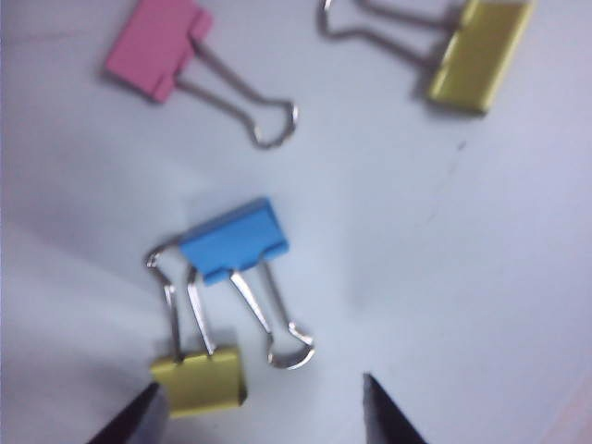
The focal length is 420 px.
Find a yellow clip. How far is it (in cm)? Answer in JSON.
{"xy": [479, 51], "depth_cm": 10.0}
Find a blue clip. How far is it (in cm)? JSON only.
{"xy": [243, 238], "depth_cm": 11.1}
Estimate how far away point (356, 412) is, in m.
0.125
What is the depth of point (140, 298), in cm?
12.2
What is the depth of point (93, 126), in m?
0.115
